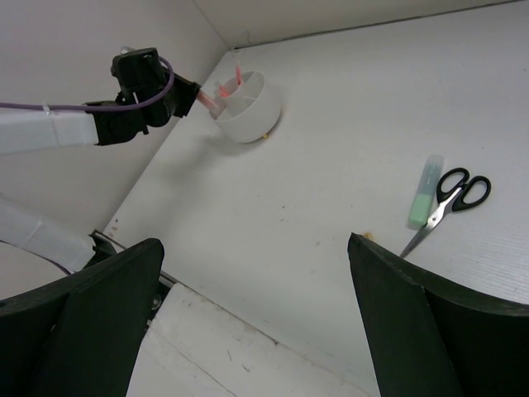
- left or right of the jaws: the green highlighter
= right
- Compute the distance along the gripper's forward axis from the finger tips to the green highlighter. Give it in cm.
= 20.3
